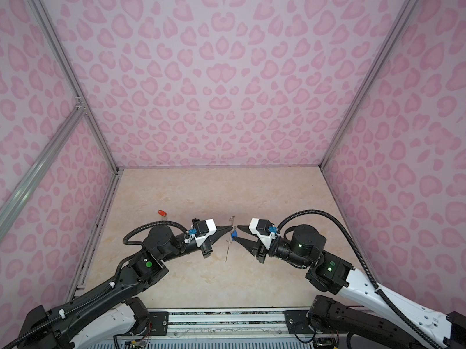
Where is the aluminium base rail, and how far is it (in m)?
(260, 324), 0.762 m
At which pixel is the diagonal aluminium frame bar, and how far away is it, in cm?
(78, 110), 90.0 cm
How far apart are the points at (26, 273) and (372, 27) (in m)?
1.416
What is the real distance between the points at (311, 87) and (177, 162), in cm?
74.7
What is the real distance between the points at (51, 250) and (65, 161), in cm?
33.9
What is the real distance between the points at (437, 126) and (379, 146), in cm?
22.3
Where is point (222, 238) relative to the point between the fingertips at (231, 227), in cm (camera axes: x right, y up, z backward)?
-2.5, -3.3, -1.1
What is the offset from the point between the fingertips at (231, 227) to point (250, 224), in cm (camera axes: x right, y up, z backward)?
4.1, 2.0, 6.2
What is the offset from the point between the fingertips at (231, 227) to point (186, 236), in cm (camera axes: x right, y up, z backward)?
-11.7, -0.2, 10.3
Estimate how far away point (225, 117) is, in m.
1.036
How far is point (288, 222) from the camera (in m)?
0.518
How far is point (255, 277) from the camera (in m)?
0.849
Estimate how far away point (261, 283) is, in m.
0.836
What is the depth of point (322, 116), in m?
1.029
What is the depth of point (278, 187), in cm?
114.1
